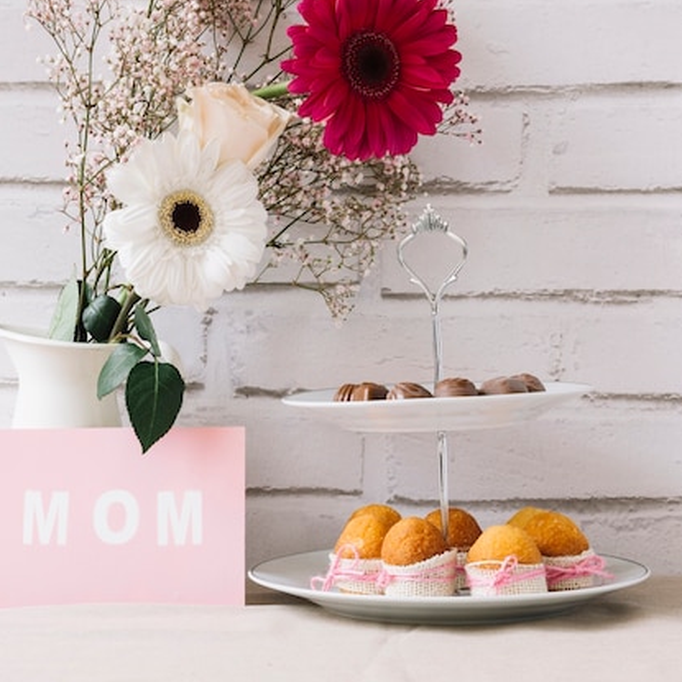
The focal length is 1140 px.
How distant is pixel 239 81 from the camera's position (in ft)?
3.77

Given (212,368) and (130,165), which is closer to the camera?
(130,165)

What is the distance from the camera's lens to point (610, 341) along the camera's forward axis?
1191 mm

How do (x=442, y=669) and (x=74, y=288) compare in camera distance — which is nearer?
(x=442, y=669)

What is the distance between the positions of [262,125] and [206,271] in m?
0.13

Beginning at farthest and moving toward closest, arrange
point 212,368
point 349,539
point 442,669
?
point 212,368
point 349,539
point 442,669

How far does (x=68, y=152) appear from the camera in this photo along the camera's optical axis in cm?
116

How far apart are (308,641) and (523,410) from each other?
0.25 meters

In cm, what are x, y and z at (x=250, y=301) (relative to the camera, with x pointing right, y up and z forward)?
(-9, 4, 118)

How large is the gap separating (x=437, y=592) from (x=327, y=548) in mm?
270

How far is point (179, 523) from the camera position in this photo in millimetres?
996

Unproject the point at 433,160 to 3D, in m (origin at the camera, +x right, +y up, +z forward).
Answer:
(0.10, 0.19, 1.18)

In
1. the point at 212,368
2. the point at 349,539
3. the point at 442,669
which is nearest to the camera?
the point at 442,669

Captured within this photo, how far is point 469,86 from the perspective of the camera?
3.87 ft

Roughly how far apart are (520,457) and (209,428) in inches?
13.9

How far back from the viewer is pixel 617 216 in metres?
1.19

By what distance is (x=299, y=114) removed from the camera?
966 mm

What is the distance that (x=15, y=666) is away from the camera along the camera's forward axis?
0.81 meters

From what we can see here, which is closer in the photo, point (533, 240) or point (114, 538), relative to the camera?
point (114, 538)

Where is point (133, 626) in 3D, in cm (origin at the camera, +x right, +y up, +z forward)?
(-16, -23, 91)

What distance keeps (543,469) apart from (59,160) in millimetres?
593

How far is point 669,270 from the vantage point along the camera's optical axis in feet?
3.90

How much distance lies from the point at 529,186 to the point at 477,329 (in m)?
0.16
